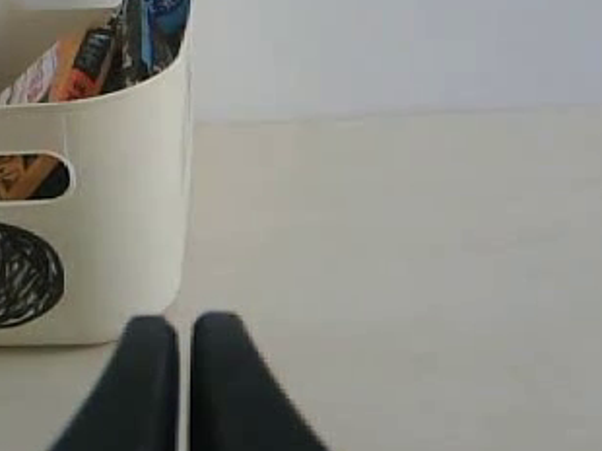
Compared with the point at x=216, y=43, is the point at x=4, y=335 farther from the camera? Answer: No.
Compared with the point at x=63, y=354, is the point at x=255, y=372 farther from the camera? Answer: No.
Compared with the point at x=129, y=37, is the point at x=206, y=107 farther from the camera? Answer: Yes.
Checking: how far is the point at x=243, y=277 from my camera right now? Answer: From where the picture was taken, the point at x=243, y=277 is about 530 mm away.
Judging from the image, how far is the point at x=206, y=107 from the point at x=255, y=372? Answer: A string stretched from the point at x=206, y=107 to the point at x=255, y=372 would measure 583 mm.
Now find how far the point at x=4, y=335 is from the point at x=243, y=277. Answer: In the real scene, the point at x=243, y=277 and the point at x=4, y=335 are separated by 133 mm, point to point.
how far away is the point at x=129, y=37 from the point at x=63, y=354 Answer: The vector from the point at x=63, y=354 to the point at x=129, y=37 has a length of 169 mm.
